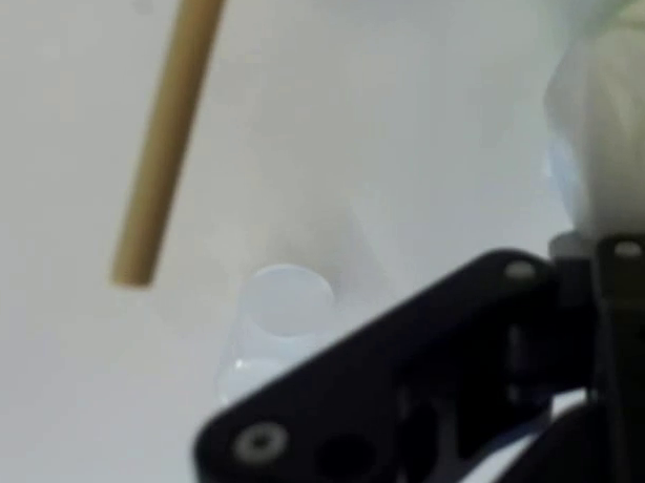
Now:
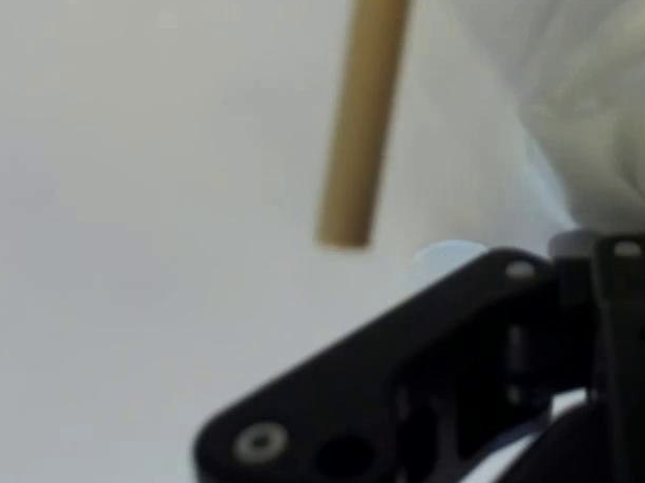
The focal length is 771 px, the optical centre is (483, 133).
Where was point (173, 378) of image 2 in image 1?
[21, 369]
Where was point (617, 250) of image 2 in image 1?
on the gripper
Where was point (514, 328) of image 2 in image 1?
on the gripper
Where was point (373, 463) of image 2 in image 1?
on the gripper
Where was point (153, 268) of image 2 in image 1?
[12, 265]
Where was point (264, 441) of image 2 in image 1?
on the gripper
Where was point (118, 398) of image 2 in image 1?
out of view
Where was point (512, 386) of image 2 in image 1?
on the gripper
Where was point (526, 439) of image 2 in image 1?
on the gripper
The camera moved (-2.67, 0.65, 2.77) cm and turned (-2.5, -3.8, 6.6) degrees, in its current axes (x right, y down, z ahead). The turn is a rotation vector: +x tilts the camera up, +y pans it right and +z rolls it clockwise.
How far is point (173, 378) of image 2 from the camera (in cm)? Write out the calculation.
Same point in image 1: (21, 369)
Lens distortion: small
With the camera's turn undone = (21, 369) rotated by (2.5, 3.8, -6.6) degrees = (120, 371)
Shift in x = 120 - 173 = -53 px
Pixels from centre = 120 - 483 = -363 px
Depth = (focal length * move right - pixels from centre * move ahead) / shift = (771 * (-2.67) - (-363) * 2.77) / (-53) = (-2058.57 - (-1005.51)) / (-53) = -1053.06 / (-53) = 19.9 cm
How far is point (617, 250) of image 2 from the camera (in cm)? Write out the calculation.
Same point in image 1: it moves with the camera, so can't triangulate
Estimated depth ≈ 12.7 cm
